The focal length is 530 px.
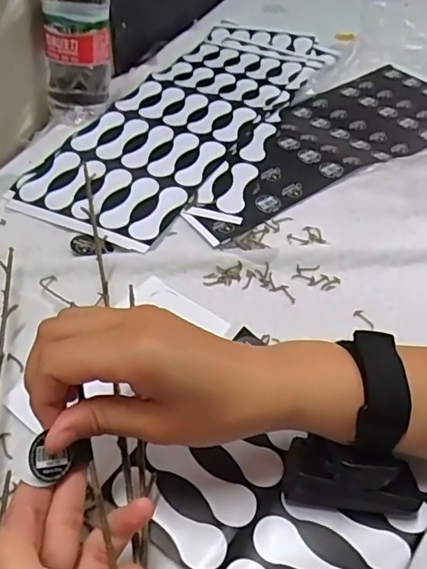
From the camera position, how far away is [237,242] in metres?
0.44

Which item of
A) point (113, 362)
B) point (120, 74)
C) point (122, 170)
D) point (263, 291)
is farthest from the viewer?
point (120, 74)

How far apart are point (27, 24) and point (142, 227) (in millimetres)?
241

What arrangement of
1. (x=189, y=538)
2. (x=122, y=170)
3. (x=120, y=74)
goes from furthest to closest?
(x=120, y=74) > (x=122, y=170) > (x=189, y=538)

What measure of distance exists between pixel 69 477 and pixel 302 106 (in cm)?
49.9

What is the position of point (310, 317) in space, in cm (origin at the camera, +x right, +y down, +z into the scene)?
(7.3, 2.5, 39.6)

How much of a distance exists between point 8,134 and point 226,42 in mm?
339

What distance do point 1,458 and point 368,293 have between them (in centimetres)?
28.6

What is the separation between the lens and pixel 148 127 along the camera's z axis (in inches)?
21.06

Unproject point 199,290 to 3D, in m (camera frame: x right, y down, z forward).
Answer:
(-0.011, 0.005, 0.407)

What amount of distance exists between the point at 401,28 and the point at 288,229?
0.41 m

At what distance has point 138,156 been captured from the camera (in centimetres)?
50.1

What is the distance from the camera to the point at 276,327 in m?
0.39

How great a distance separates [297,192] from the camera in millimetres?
482

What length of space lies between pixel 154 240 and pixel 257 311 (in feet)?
0.35

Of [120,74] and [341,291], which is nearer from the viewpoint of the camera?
[341,291]

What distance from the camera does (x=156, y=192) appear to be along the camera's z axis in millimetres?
472

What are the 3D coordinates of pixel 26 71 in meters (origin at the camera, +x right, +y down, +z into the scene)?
(-0.188, -0.213, 0.525)

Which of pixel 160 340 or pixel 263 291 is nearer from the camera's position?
pixel 160 340

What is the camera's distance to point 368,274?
1.393ft

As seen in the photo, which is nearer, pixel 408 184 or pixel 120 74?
pixel 408 184

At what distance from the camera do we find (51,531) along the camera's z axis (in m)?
0.23

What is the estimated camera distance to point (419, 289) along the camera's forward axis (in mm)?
419
